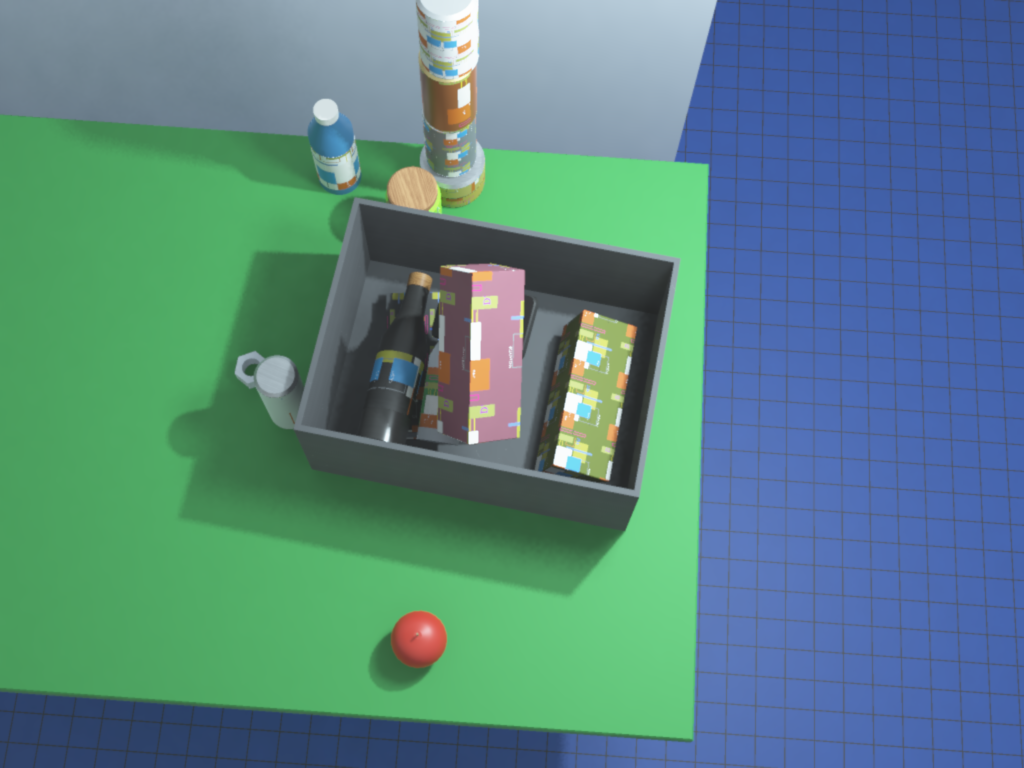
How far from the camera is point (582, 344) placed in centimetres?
168.7

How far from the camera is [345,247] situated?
5.380 ft

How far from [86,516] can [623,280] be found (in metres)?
0.729

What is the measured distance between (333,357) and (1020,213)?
150.0 cm

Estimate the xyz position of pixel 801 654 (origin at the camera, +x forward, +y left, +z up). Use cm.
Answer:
(230.1, -48.5, -45.3)

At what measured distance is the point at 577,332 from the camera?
5.569 feet

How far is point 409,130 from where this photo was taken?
95.40 inches

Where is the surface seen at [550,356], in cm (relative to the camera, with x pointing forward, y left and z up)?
(177.7, -5.0, 3.6)

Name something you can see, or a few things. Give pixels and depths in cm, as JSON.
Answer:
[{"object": "can", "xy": [448, 36], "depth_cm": 146.6}, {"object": "nut", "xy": [244, 364], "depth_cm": 175.6}]

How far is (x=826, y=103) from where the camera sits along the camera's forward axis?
8.684ft

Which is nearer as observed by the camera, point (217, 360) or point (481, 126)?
point (217, 360)

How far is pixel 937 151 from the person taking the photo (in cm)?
261.6

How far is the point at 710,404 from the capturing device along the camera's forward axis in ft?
8.015

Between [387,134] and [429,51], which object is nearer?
[429,51]

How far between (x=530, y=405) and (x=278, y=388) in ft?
1.080

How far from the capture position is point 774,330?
249.1 centimetres

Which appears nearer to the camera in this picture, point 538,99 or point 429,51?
point 429,51

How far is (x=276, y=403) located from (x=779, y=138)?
1353 millimetres
